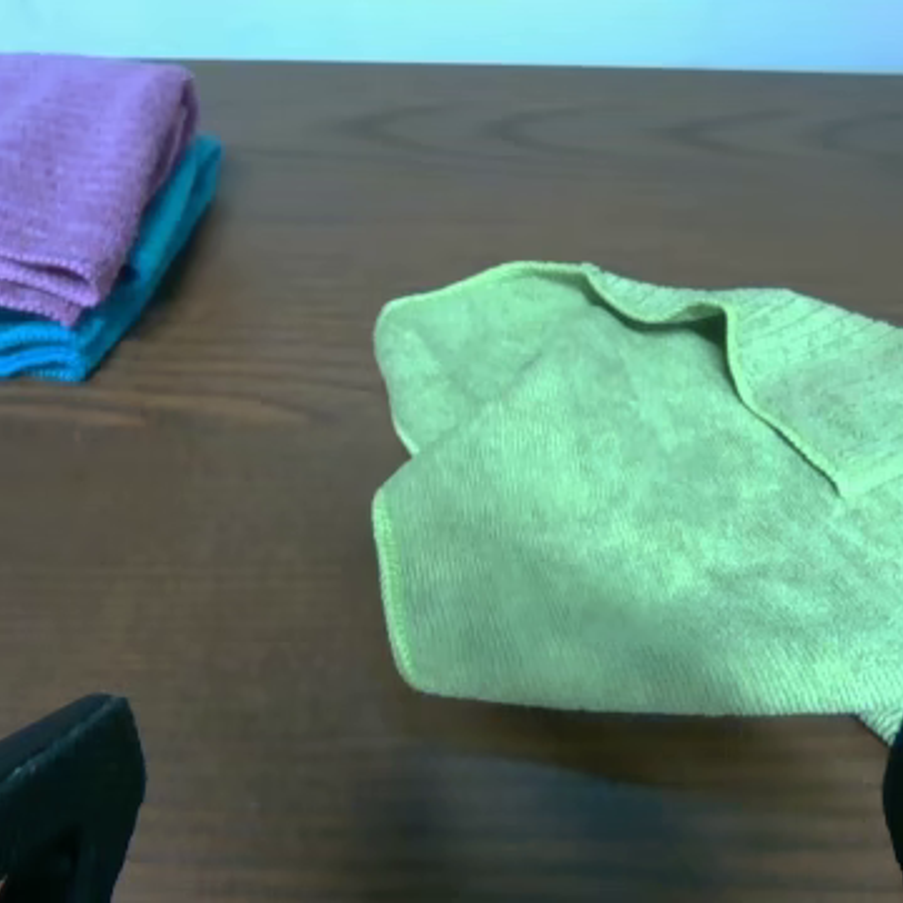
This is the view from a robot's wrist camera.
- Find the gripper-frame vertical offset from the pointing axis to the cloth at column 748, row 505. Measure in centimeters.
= down by 7.5
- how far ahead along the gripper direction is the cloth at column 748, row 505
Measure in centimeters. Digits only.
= 18.7
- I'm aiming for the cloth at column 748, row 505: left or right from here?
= right
